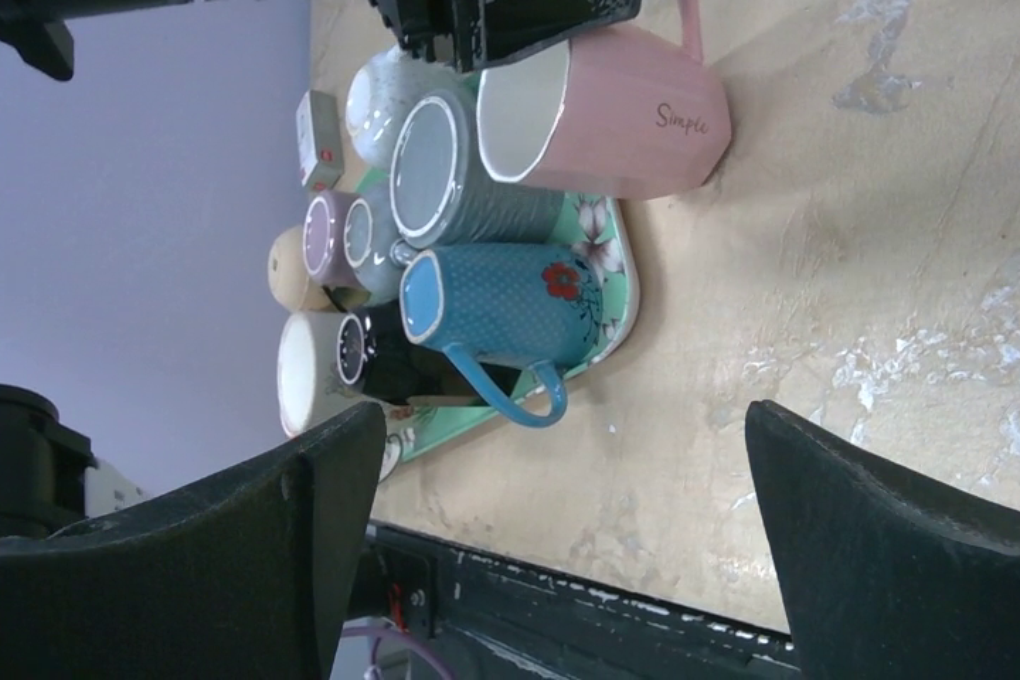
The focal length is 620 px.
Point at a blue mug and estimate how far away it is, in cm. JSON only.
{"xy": [499, 298], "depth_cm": 34.6}
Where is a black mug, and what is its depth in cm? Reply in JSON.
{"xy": [403, 374], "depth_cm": 40.0}
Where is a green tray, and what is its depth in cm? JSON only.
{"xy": [591, 230], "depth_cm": 39.9}
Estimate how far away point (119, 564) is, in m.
0.062
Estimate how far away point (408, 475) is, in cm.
59.4
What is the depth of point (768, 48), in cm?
30.9
